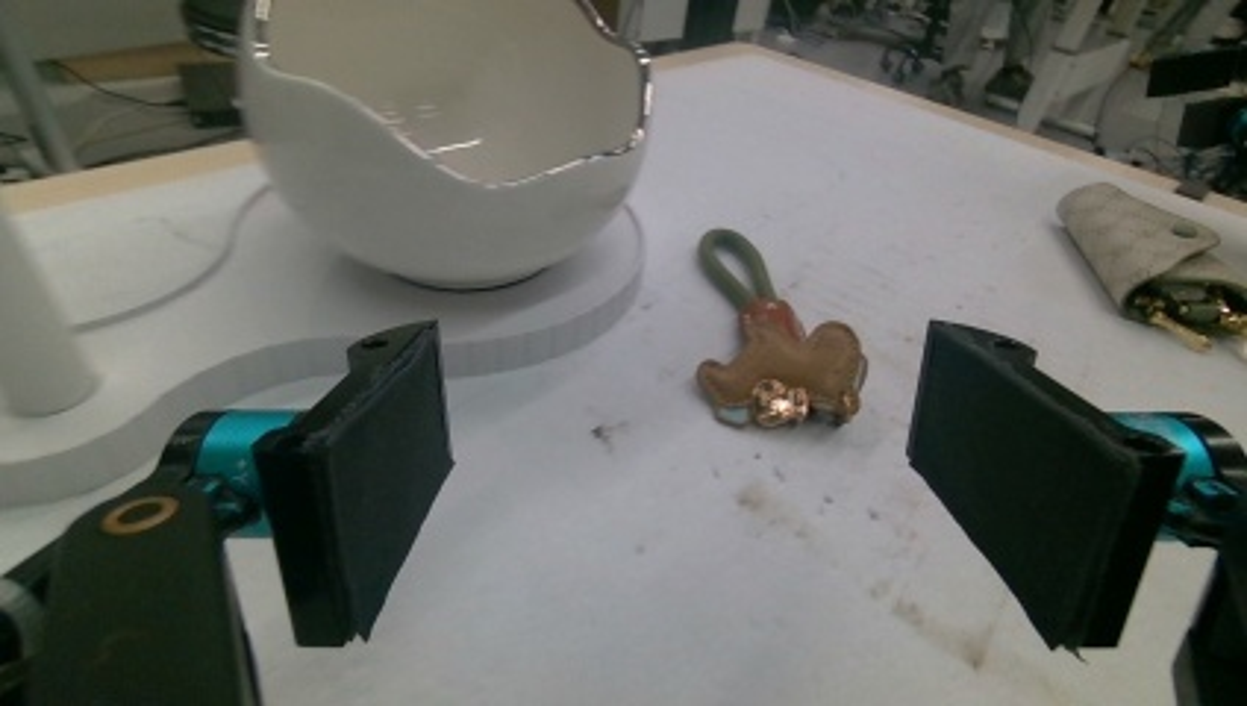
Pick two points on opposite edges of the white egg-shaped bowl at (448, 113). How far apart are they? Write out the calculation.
True size ≈ 12.0 cm
Edges: (257, 144), (645, 144)
Size in the image = 645 - 257 = 388 px
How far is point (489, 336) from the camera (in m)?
0.219
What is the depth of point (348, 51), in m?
0.236
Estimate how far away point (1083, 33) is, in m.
2.342
